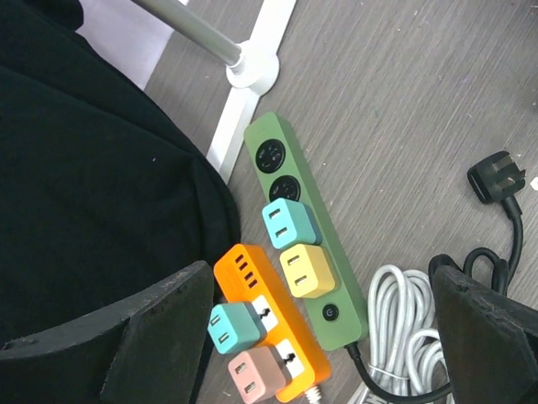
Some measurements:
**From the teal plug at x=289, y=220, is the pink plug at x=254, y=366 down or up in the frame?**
down

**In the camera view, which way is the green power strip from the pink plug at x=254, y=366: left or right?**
right

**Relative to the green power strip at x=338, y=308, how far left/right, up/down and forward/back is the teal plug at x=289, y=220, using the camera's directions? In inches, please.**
left 1.6 in, then up 3.0 in, then back 0.8 in

